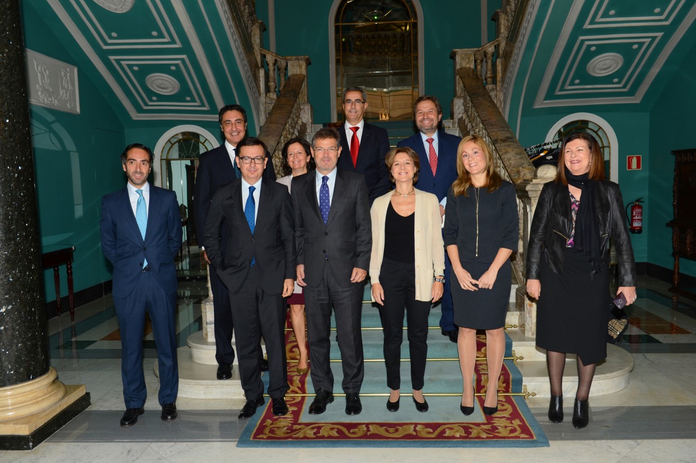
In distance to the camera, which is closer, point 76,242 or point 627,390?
point 627,390

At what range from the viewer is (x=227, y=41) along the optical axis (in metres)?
6.89

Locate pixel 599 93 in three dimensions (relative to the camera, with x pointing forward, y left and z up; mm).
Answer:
(7789, -3619, 1985)

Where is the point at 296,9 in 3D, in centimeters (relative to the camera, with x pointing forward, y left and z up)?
(955, 91, 391)

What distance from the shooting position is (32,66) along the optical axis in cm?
614

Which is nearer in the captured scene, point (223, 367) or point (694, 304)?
point (223, 367)

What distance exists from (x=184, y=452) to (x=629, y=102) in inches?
306

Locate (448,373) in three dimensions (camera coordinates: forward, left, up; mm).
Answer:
(3797, -708, -999)

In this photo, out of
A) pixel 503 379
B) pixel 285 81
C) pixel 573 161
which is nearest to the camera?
pixel 573 161

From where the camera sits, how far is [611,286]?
24.2ft

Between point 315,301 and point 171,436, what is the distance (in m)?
1.20

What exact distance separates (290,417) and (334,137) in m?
1.78

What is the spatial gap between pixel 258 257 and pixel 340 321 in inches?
25.3

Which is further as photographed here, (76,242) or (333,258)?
(76,242)

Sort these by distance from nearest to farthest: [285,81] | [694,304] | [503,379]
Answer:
1. [503,379]
2. [694,304]
3. [285,81]

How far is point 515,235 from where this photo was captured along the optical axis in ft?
10.3

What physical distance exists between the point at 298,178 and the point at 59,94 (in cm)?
484

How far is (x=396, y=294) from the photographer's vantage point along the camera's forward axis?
127 inches

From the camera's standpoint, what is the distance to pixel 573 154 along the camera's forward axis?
122 inches

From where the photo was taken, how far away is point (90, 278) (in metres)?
7.39

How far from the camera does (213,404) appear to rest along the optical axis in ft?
12.4

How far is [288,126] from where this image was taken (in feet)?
20.4

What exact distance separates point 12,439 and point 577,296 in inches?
135
